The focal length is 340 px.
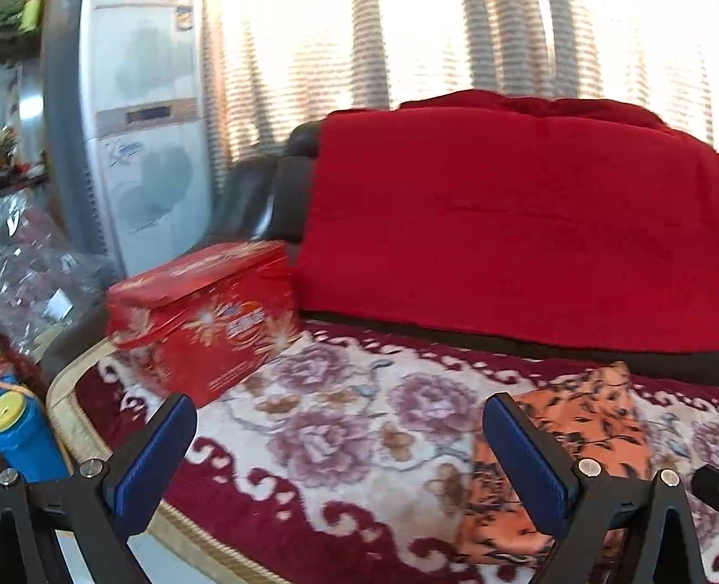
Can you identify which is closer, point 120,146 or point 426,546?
point 426,546

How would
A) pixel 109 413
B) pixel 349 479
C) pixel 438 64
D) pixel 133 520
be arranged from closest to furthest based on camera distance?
pixel 133 520 → pixel 349 479 → pixel 109 413 → pixel 438 64

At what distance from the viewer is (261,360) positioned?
0.584 meters

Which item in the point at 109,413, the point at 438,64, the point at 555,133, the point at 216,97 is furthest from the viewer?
the point at 216,97

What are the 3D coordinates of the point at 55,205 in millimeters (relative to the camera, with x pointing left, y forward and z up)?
(1129, 858, 336)

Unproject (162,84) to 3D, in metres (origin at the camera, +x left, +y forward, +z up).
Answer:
(0.672, 0.871, 0.733)

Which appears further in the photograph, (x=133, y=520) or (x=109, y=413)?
(x=109, y=413)

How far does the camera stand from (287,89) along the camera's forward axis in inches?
38.66

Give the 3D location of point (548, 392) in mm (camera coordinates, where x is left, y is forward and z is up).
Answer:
(-256, 393, -133)

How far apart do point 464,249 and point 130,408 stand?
693mm

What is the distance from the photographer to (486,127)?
2.224ft

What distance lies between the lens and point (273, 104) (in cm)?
102.8

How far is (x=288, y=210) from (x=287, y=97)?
46.0 centimetres

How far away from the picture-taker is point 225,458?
38.0 centimetres

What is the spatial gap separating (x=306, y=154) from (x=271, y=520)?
850mm

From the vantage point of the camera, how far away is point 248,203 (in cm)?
103.5

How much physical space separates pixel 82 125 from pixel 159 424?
1153 millimetres

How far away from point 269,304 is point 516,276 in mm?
469

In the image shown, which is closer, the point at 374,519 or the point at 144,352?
the point at 374,519

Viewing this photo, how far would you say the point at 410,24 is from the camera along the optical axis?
0.763m

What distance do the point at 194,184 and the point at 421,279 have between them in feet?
3.048

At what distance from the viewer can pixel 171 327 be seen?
42.8cm

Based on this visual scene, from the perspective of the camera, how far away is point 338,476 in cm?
35.7
